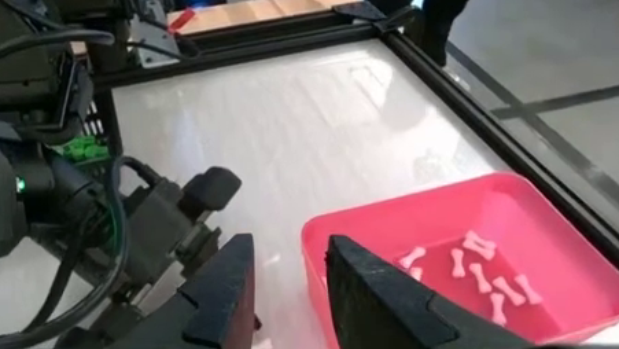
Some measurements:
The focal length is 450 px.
To open up space between the gripper and the pink bin at pixel (494, 205), which way should the gripper move sideways?
(1) left (2) right
(1) left
Quick one: left or right to line the gripper up with the small white bone at pixel (500, 282)?
(1) left (2) right
(2) right
From the small white bone at pixel (500, 282), which vertical direction in the image leads to the pink bin at pixel (494, 205)? Pick up or down.
(1) down (2) up
(2) up
